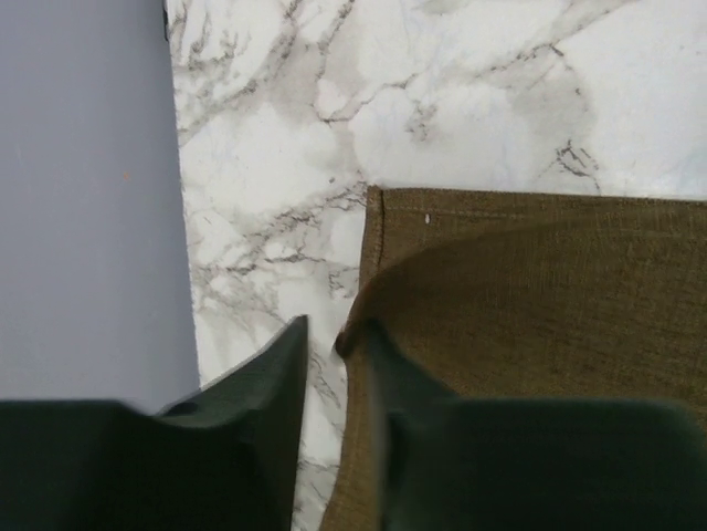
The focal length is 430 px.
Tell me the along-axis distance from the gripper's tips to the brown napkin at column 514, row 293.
roughly 0.011 m
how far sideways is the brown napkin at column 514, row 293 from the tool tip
0.063 m to the right
